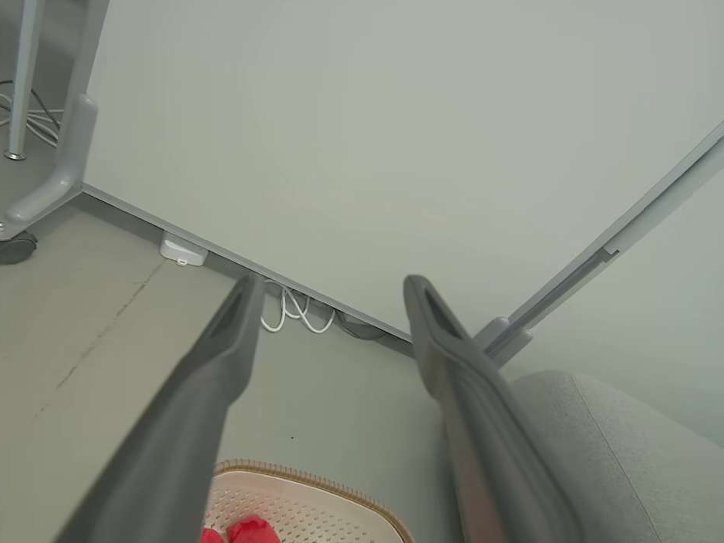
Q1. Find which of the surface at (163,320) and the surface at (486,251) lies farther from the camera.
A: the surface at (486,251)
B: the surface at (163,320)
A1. A

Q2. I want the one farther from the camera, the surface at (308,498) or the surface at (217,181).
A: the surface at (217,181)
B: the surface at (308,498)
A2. A

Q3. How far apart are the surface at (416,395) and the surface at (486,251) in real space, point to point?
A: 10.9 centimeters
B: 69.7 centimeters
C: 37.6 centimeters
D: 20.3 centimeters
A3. C

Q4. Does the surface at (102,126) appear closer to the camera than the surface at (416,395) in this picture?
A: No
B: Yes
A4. B

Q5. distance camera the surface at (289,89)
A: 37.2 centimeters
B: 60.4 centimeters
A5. B

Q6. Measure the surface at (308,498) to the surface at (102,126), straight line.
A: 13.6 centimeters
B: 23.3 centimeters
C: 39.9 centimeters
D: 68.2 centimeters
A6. D

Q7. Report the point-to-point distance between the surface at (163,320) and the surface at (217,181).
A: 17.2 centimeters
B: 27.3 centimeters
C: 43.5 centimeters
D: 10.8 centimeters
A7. B

